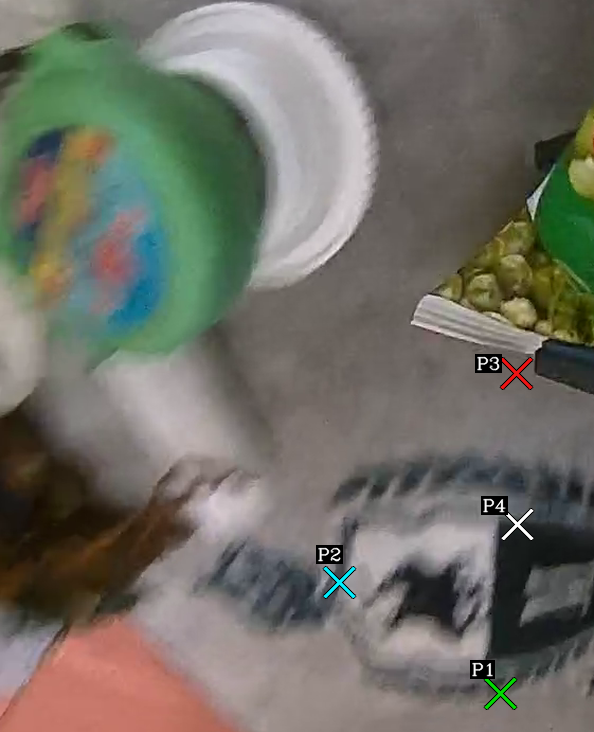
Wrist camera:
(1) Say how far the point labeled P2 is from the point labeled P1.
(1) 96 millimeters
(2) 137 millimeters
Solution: 1
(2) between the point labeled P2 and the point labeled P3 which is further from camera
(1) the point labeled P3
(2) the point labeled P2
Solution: 2
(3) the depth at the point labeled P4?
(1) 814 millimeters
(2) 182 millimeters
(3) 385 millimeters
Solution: 2
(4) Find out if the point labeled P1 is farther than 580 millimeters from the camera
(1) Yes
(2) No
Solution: 2
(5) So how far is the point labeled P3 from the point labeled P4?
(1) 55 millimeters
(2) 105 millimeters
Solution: 1
